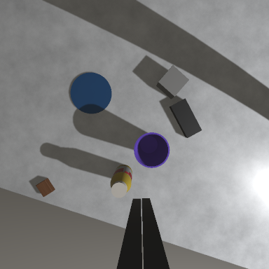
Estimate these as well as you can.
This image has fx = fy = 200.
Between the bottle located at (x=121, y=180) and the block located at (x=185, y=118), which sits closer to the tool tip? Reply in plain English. Closer one's the bottle.
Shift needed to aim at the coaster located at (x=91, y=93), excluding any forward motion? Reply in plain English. Jog 121 mm left and 120 mm up.
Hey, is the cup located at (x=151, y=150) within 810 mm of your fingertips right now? Yep
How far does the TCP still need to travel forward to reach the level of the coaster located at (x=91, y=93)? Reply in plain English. The coaster located at (x=91, y=93) is 351 mm ahead.
